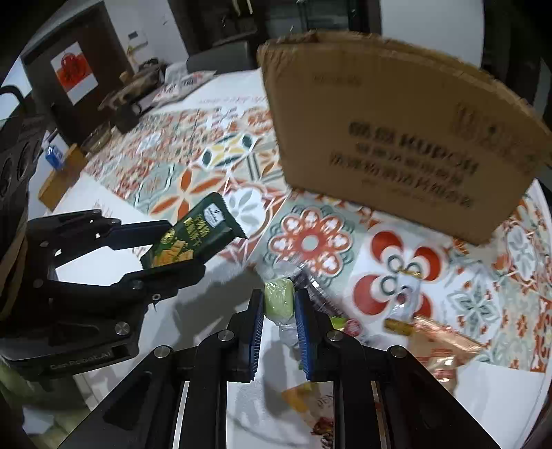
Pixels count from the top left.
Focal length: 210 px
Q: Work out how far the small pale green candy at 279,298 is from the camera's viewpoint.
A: 11.5 cm.
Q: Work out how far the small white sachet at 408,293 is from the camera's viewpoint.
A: 14.5 cm.
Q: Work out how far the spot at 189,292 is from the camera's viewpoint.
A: 19.2 cm.
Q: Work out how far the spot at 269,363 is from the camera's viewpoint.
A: 14.9 cm.
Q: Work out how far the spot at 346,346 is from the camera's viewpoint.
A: 6.8 cm.
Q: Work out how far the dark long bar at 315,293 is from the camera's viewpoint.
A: 15.5 cm.
